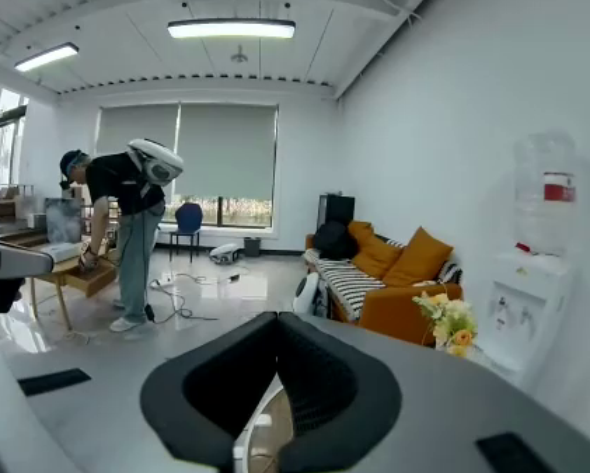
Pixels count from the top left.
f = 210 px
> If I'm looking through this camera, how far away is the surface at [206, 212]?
3.41 m.
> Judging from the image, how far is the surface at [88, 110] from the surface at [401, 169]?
5.22 m.
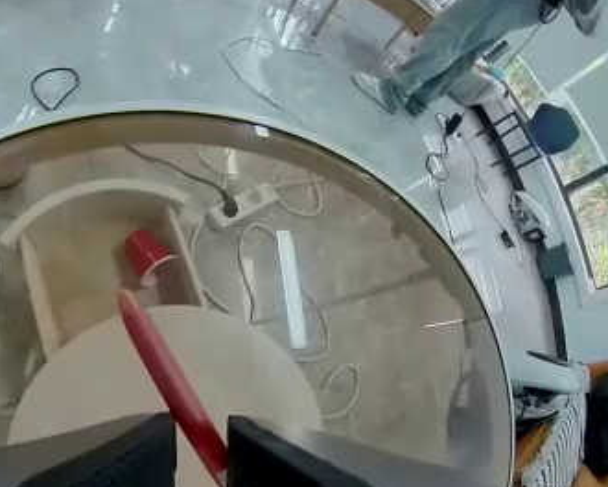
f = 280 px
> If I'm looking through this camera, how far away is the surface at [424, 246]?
0.26 m.
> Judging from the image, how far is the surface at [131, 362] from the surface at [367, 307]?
0.68 m.
